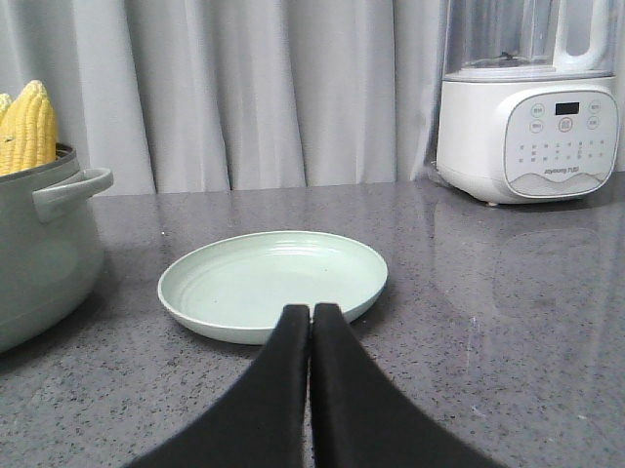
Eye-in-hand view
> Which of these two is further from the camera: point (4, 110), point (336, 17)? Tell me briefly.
Point (336, 17) is the more distant one.
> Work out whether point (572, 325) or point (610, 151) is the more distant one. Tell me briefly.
Point (610, 151) is the farther one.
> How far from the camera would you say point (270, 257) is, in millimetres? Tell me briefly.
Point (270, 257) sits about 496 millimetres away.
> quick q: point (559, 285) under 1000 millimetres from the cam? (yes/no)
Yes
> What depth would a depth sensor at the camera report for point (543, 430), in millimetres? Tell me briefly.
The camera is 273 millimetres from point (543, 430).
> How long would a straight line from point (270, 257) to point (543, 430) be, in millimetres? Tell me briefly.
I get 292 millimetres.
